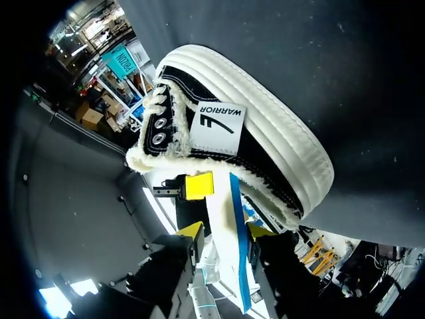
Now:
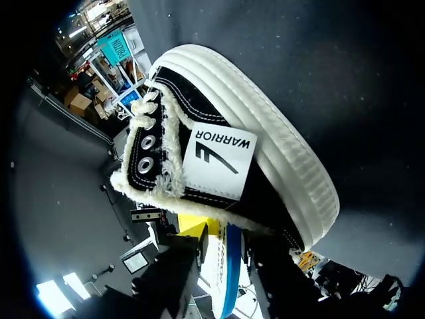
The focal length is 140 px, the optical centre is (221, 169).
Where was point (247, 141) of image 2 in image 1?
[239, 111]
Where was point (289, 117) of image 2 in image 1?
[273, 91]
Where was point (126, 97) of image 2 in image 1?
[137, 109]
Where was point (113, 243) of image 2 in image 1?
[131, 252]
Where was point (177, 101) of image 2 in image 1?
[183, 91]
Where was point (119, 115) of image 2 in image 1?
[132, 127]
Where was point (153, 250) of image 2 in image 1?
hidden
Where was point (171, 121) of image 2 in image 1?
[179, 105]
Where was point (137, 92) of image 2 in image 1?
hidden
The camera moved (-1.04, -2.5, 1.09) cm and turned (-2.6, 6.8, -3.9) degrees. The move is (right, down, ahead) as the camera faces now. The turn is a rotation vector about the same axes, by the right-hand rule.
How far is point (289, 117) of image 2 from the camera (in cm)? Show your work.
Same point in image 1: (273, 91)
Lens distortion: too large to triangulate
Estimated depth ≈ 7.3 cm
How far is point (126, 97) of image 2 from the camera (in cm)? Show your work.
Same point in image 1: (137, 109)
Lens distortion: too large to triangulate
Estimated depth ≈ 172.5 cm
